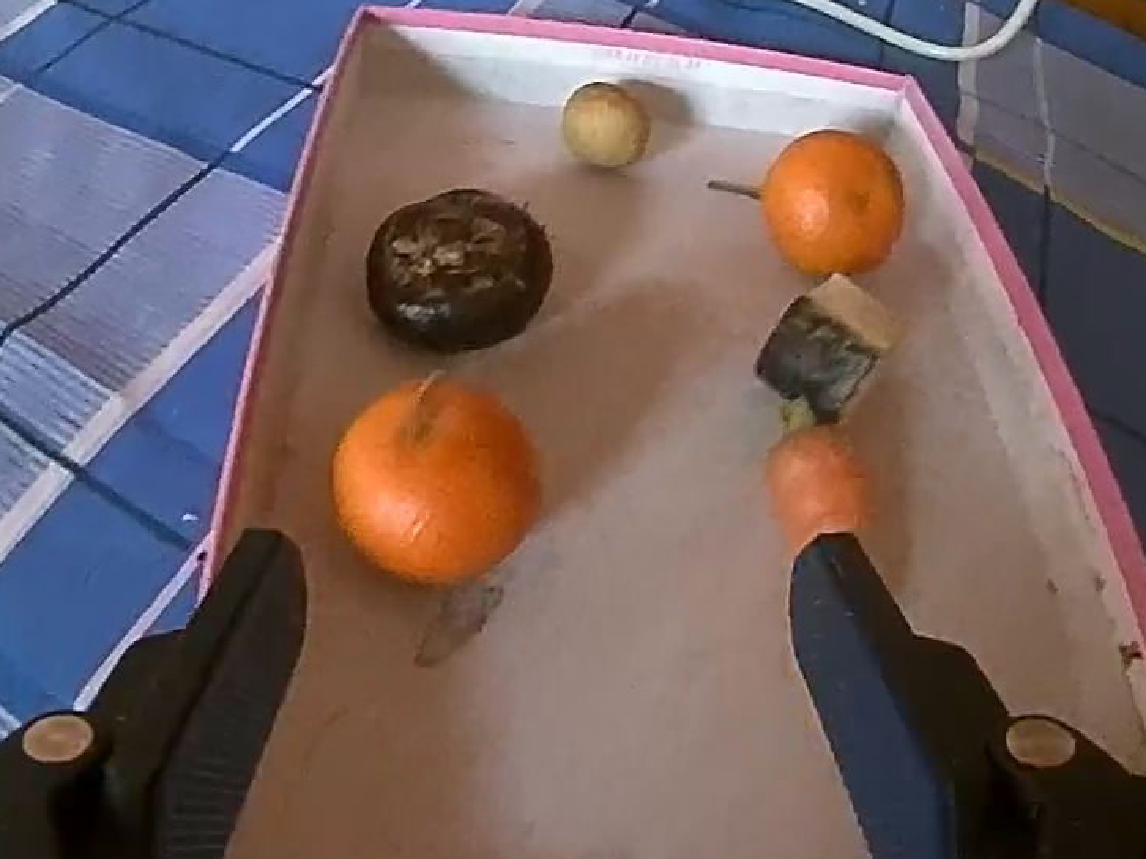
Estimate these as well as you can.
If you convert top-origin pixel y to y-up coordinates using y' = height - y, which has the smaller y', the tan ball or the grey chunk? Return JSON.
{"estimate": "the grey chunk"}
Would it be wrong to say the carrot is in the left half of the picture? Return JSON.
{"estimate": "yes"}
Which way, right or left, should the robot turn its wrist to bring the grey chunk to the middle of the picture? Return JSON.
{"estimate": "right"}
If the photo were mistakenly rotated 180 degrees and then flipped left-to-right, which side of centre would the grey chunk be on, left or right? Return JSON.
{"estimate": "right"}
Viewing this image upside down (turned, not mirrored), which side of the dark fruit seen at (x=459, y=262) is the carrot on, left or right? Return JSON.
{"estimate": "left"}
